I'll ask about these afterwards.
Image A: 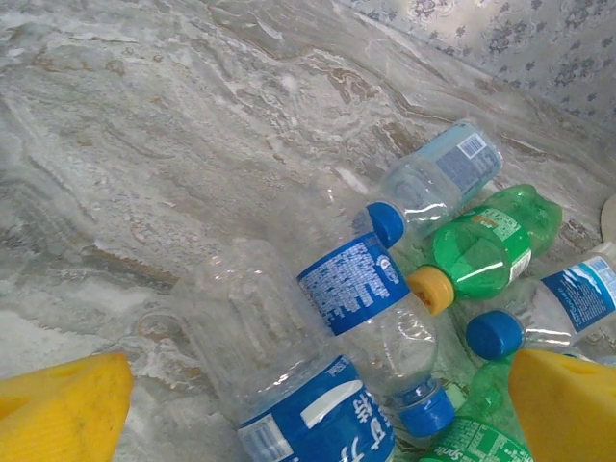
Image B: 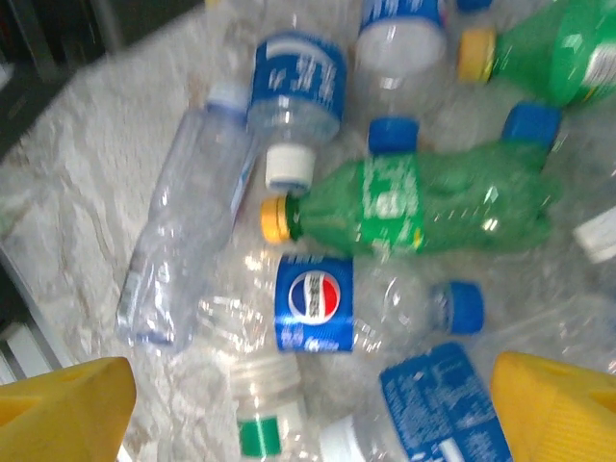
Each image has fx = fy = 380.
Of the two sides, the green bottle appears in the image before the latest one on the right.
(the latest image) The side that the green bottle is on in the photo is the right.
